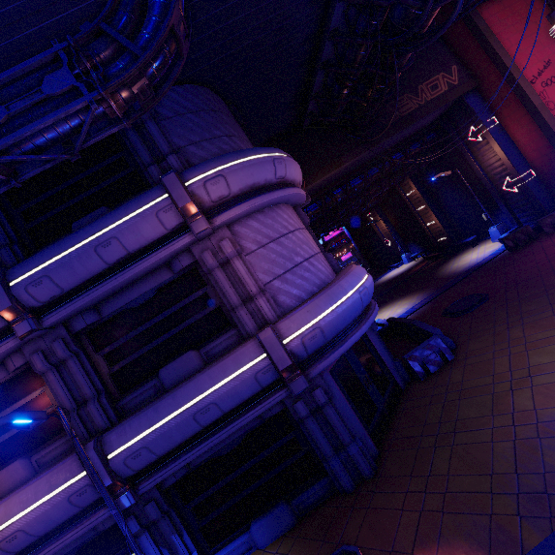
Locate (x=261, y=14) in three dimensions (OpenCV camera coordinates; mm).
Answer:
(-503, -7966, 9108)

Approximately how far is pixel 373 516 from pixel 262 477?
2.94m

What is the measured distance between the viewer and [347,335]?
8709mm

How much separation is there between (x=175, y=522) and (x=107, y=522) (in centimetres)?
169

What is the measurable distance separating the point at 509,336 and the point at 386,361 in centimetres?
399

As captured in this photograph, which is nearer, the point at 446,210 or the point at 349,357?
the point at 349,357

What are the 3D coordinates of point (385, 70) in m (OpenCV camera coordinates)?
(4.51, -8.73, 12.83)

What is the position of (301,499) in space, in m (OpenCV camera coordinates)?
(0.63, 5.87, 8.42)

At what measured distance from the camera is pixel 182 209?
7.68m

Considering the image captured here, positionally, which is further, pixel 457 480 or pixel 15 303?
pixel 15 303

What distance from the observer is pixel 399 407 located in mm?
10370

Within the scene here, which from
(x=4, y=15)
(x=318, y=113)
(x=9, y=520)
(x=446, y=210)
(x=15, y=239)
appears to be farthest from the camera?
(x=446, y=210)

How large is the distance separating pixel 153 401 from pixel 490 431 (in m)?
8.08

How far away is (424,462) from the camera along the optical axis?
767 cm

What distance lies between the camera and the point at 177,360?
8331 millimetres

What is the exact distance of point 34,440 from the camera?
327 inches

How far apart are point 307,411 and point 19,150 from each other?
8497 millimetres

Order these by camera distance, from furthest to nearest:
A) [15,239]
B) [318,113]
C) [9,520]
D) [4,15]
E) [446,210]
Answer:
1. [446,210]
2. [318,113]
3. [15,239]
4. [9,520]
5. [4,15]

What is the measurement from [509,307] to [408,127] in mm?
11498

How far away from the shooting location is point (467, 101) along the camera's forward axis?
60.6 feet

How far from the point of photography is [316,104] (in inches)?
620

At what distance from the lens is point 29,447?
827 centimetres
